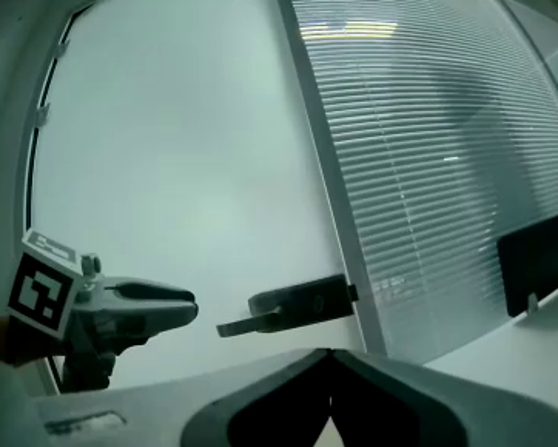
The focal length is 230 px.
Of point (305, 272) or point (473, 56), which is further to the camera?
point (473, 56)

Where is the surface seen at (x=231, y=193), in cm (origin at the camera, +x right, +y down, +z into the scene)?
(-10.8, -6.8, 53.7)

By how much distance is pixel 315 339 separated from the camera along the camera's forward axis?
481 mm

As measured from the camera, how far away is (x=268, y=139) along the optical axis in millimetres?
549

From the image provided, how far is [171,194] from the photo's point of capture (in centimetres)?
54.6

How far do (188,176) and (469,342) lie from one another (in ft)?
2.714

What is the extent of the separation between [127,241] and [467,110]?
1.036m

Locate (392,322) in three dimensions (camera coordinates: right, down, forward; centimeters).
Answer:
(25.7, 23.6, 47.3)

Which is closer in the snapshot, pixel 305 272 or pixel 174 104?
pixel 305 272

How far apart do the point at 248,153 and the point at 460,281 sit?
0.624 metres

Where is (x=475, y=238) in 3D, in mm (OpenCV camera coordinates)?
(526, 39, 488)

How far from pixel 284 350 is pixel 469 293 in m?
0.496

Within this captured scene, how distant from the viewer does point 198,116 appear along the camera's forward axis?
1.867ft

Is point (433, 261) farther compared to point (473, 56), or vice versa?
point (473, 56)

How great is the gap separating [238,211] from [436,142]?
56.0cm

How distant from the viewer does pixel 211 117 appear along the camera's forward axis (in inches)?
22.29

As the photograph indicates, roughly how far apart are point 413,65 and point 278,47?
42.3cm

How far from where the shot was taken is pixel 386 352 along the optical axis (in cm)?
46.1

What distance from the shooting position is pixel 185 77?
1.932ft

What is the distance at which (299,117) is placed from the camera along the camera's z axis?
0.553m

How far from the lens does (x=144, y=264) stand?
1.742 feet
